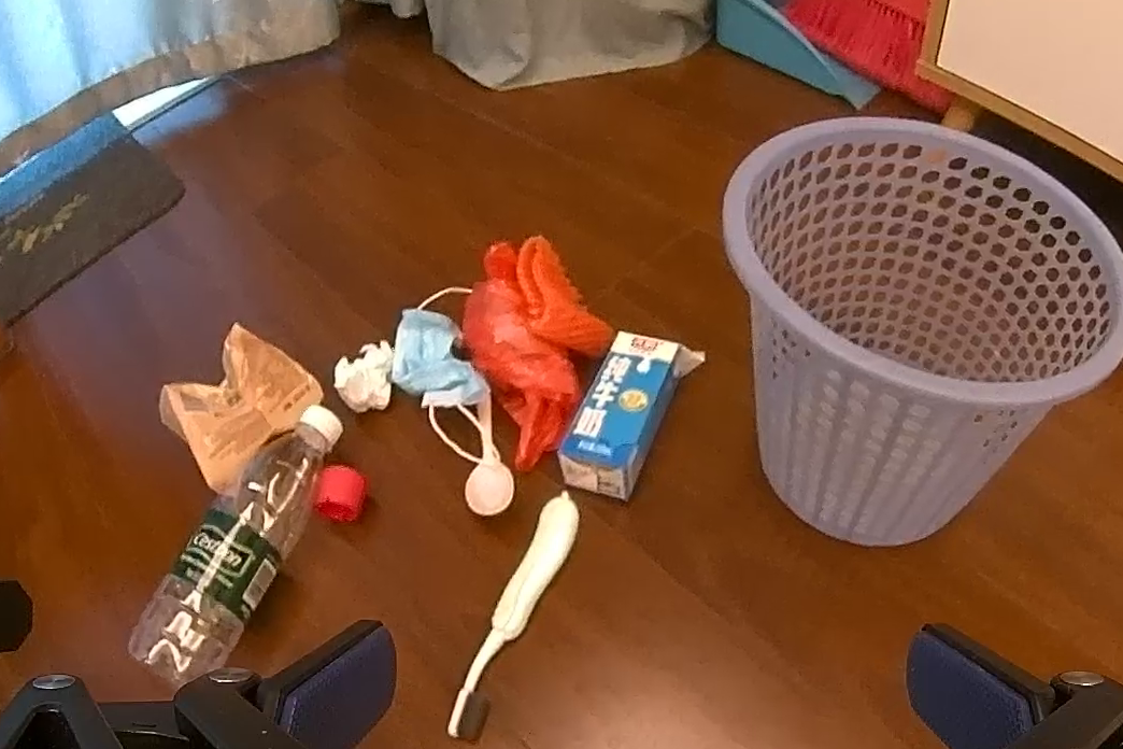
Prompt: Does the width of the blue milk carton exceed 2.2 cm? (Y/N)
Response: Y.

